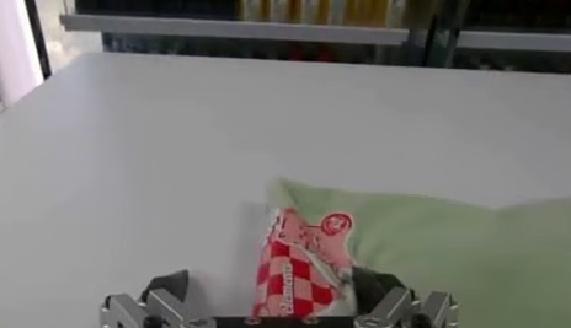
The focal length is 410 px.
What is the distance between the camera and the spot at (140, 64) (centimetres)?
53.1 centimetres
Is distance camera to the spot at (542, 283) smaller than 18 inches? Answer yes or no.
yes
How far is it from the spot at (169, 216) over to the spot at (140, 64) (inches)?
12.7 inches
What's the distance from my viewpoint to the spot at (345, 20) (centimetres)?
106.3 centimetres
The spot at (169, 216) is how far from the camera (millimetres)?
279 millimetres
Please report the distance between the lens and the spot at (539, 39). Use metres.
1.095 metres
